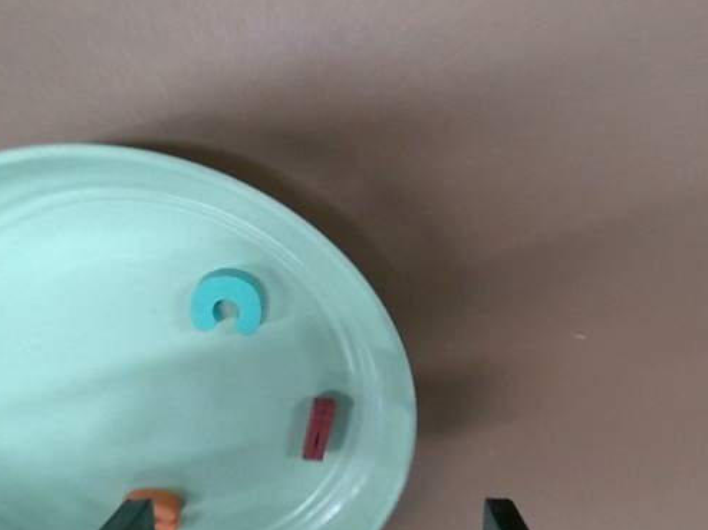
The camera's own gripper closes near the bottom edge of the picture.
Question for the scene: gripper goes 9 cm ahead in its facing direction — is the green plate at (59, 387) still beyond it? no
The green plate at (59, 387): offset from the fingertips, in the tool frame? Using the gripper's own axes, the move from the fingertips to the green plate at (59, 387) is 3.9 in to the left, 1.1 in up and 1.7 in forward.
